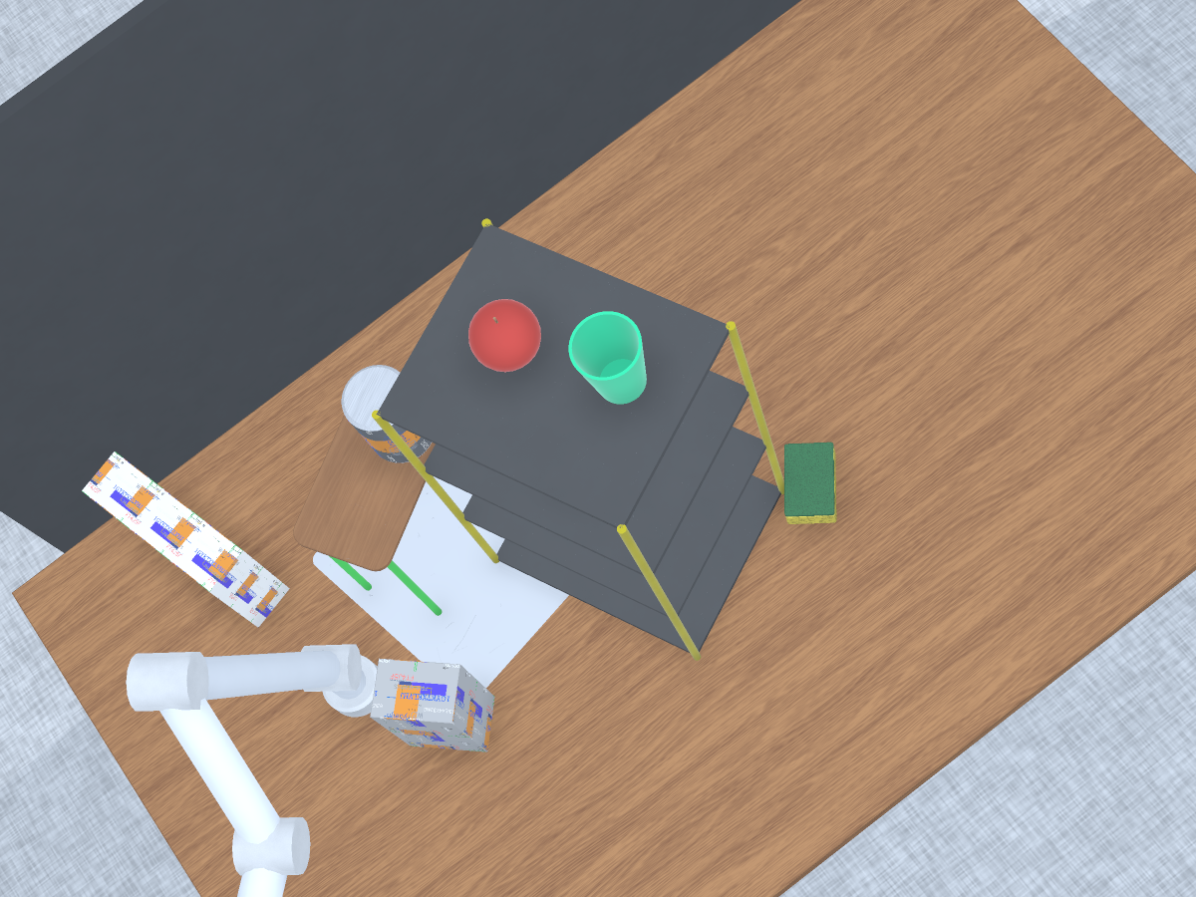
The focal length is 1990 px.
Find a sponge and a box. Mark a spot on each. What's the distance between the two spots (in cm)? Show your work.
Sponge: pixel (809, 482), depth ≈ 228.7 cm
Box: pixel (185, 539), depth ≈ 226.8 cm
Gap across the image ≈ 71.5 cm
Depth gap = 228.7 - 226.8 = 1.9 cm
Distance = √(gap across the image² + depth gap²) = √(71.5² + 1.9²) = 71.5 cm
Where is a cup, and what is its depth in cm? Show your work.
Pixel: (610, 356)
Edges: (581, 321), (644, 386)
Apparent size = √((644 - 581)² + (386 - 321)²) = 91 px
True size ≈ 8.4 cm
Depth = focal length · true size / apparent size = 1990 · 8.4 / 91 = 183.7 cm
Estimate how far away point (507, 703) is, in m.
2.303
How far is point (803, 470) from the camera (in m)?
2.293
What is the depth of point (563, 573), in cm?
233.4
